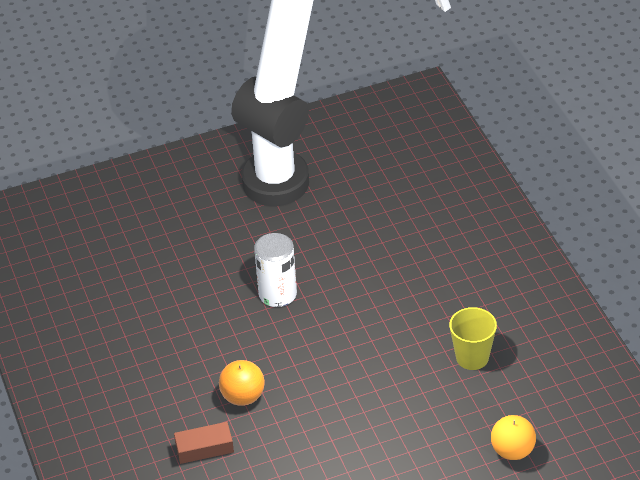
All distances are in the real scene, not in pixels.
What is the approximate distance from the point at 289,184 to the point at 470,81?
143.6cm

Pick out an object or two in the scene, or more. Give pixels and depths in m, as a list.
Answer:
- block (203,442): 3.070 m
- cup (472,337): 3.214 m

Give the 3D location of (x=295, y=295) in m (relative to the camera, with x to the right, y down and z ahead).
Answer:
(-0.042, 0.095, 3.315)

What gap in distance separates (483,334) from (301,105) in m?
0.53

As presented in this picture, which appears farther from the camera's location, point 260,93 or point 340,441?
point 260,93

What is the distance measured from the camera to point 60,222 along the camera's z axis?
11.415ft

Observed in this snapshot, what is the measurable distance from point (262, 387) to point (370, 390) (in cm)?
18.0

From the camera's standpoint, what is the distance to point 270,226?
344.9 cm

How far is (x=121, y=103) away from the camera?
15.777ft

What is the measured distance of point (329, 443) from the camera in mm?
3095

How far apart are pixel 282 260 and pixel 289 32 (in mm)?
393

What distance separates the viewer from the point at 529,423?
9.961ft

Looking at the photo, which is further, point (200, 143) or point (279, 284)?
point (200, 143)

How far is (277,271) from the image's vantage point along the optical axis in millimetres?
3242

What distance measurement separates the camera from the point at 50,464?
3090 millimetres

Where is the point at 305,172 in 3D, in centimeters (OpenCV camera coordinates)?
(-2.6, -12.2, 349.3)

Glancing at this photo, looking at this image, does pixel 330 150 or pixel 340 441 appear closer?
pixel 340 441

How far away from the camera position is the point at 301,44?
331.3 centimetres
